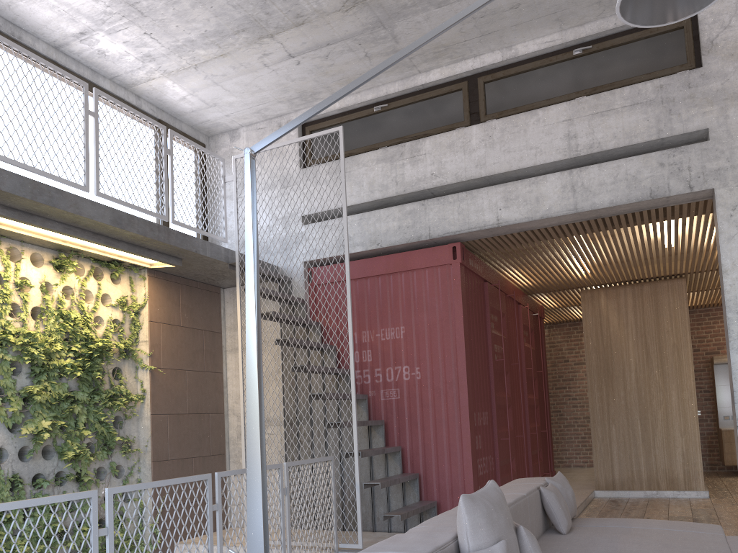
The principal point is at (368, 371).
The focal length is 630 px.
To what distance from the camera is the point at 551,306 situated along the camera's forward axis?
11.6 m

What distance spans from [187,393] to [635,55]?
229 inches

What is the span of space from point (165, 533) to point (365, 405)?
255 centimetres

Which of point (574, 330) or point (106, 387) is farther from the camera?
point (574, 330)

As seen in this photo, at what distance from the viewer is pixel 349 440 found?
715 cm

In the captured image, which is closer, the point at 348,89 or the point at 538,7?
the point at 348,89

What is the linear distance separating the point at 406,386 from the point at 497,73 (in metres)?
3.46

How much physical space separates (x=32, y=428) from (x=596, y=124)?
19.5 ft

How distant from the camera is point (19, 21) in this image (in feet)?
19.0

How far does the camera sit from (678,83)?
19.2 feet

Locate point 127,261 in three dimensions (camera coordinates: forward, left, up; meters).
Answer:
(6.40, 2.44, 1.12)

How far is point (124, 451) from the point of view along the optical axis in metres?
6.41

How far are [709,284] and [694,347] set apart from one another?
284cm

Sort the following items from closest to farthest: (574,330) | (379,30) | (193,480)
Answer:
(193,480) → (379,30) → (574,330)

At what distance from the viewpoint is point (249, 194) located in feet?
10.4

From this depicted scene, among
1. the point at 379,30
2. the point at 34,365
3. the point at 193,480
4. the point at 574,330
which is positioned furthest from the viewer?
the point at 574,330

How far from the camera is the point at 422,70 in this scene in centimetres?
694

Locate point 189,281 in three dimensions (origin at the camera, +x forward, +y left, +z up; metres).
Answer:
(7.42, 2.11, 1.05)

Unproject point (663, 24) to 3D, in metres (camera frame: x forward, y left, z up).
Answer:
(2.85, -1.33, 1.57)

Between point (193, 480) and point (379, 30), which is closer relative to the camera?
point (193, 480)

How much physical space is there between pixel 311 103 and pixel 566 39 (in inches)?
115

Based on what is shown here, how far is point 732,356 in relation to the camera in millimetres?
5542

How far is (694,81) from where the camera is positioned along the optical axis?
5.78 metres
